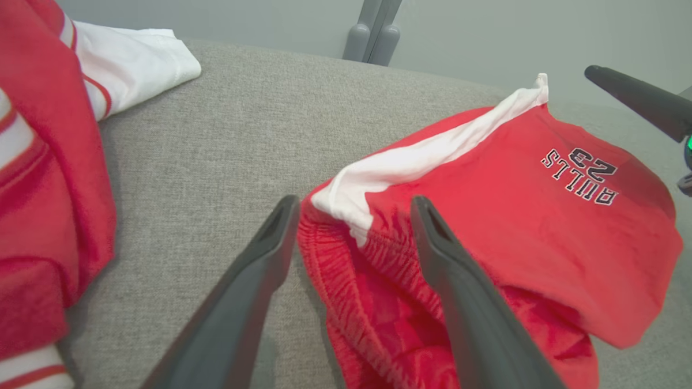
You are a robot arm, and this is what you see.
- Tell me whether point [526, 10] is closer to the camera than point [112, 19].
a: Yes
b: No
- b
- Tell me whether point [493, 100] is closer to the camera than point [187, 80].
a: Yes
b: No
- b
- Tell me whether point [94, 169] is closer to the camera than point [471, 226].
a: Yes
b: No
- a
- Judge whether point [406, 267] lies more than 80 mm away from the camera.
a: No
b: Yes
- b
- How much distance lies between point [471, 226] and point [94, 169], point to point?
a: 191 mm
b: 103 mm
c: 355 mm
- a
